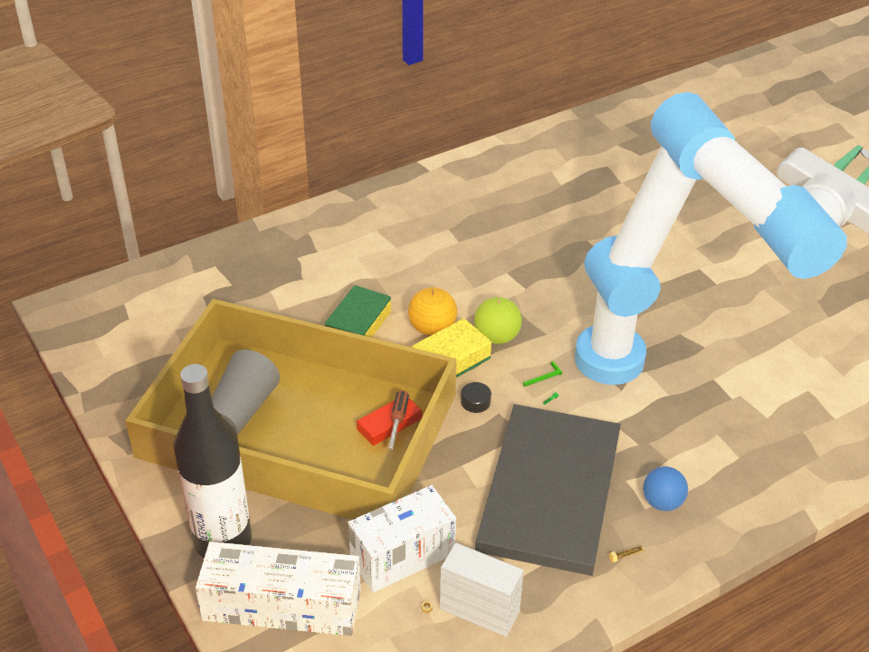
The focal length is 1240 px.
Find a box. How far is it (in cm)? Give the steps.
Position in the image: (402, 537)
Edge pixels: (360, 557), (452, 514)
Size in pixels = sqrt((452 - 360)**2 + (557 - 514)**2) = 102 px
True size ~ 12.6 cm
Distance = focal length * true size / size in pixels = 1240 * 12.6 / 102 = 153.2 cm
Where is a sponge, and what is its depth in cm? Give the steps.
Position in the image: (459, 345)
Edge pixels: (443, 329), (465, 371)
Size in pixels = sqrt((465 - 443)**2 + (371 - 329)**2) = 47 px
True size ~ 7.4 cm
Distance = focal length * true size / size in pixels = 1240 * 7.4 / 47 = 195.2 cm
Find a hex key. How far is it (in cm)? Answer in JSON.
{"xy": [545, 376], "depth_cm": 181.6}
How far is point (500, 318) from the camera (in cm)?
182.9
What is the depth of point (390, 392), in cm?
179.4
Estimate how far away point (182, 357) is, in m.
1.757
